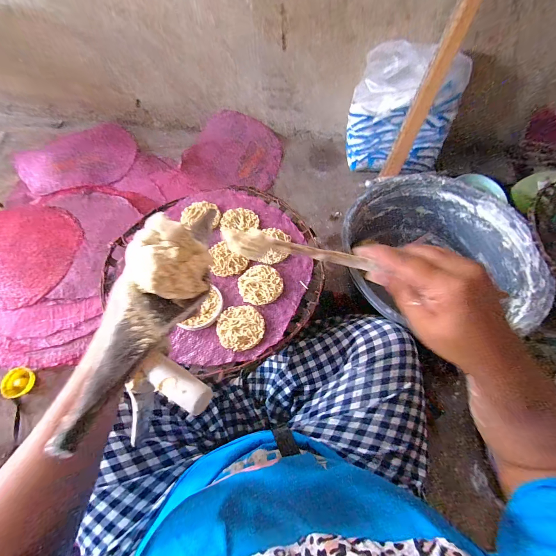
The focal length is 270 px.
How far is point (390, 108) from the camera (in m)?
0.72
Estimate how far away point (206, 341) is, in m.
0.50
